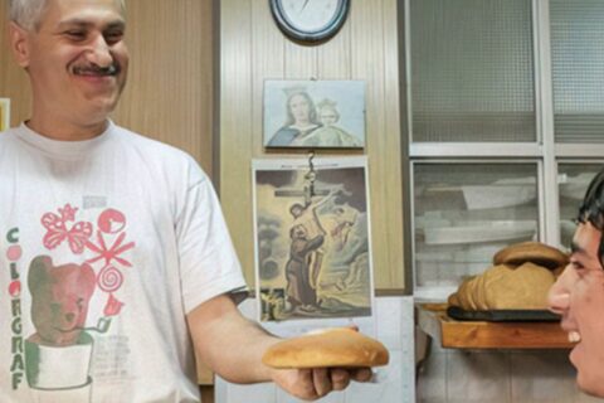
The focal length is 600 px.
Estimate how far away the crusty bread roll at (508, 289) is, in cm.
163.7
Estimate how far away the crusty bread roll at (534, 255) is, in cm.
172.2
